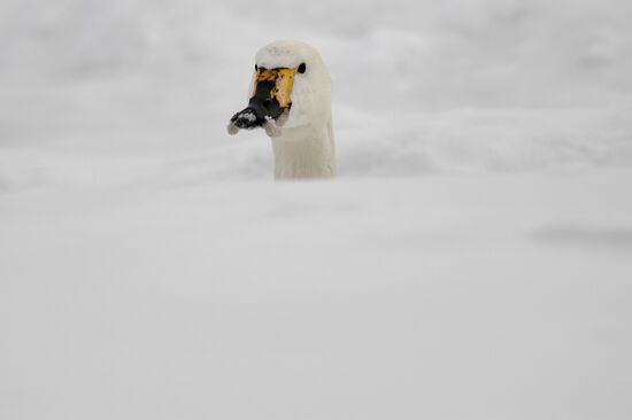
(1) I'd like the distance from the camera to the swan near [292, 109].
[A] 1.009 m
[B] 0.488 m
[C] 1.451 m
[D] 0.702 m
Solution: [A] 1.009 m
